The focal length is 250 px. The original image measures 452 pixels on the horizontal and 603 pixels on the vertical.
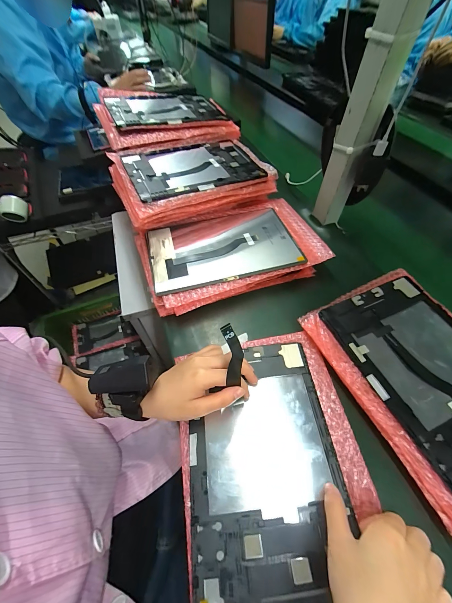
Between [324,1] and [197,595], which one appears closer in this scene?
[197,595]

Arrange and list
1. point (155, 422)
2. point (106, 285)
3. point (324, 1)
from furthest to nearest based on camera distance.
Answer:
point (324, 1)
point (106, 285)
point (155, 422)

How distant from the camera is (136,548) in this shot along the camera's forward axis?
0.344m

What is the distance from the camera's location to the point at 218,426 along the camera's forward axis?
0.301 metres

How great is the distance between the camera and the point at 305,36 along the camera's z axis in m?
1.343

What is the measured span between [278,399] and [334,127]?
46.8 cm

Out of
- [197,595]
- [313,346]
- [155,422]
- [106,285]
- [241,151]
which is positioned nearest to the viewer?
[197,595]

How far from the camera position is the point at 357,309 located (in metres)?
0.360

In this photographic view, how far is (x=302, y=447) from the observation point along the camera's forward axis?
0.940 ft

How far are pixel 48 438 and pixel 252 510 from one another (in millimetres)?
213

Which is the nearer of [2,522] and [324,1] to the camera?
[2,522]

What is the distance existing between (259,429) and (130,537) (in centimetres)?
24.5

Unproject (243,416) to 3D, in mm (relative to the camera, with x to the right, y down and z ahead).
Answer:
(22, 143, 308)

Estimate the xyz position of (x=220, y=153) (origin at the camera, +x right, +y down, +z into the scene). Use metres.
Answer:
(-0.011, -0.309, 0.521)

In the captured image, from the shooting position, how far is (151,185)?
442 mm

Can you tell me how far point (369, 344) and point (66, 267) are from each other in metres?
1.284

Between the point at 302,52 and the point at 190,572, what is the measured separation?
1.813m

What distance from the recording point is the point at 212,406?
0.276m

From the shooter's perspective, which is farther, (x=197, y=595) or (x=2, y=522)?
(x=197, y=595)

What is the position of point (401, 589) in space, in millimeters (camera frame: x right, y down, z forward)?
(122, 199, 172)

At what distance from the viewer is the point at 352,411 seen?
30.9 cm

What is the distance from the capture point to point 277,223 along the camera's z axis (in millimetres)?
466

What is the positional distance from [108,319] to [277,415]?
1.020 meters
